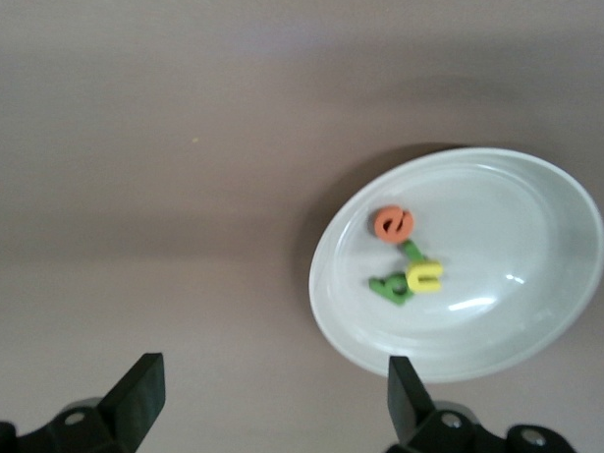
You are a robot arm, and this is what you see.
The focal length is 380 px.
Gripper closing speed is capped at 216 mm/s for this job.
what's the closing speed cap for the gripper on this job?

216 mm/s

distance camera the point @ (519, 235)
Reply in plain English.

I'd estimate 265 mm.

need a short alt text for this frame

Colourful letter shapes in a white dish

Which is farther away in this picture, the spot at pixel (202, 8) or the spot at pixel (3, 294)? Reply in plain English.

That would be the spot at pixel (3, 294).

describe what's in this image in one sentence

A white oval dish holding a few small orange, yellow and green letter-shaped pieces sits on a plain greyish-beige surface, with two black gripper fingers at the bottom edge.

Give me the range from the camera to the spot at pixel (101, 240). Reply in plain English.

280 mm, roughly.

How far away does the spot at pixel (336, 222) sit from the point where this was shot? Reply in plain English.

The spot at pixel (336, 222) sits about 239 mm away.

